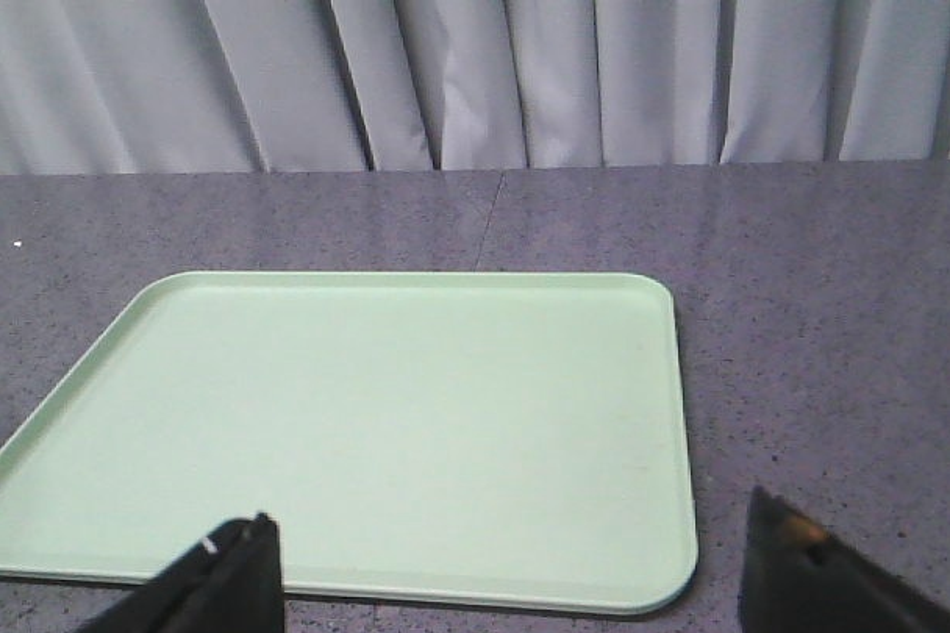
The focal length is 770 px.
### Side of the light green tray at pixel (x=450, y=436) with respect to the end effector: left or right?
Left.

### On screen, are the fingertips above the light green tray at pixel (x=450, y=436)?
No.

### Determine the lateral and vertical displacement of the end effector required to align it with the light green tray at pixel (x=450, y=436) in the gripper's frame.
Left 2.8 cm and down 12.1 cm.

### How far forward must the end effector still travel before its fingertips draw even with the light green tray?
~28.7 cm.

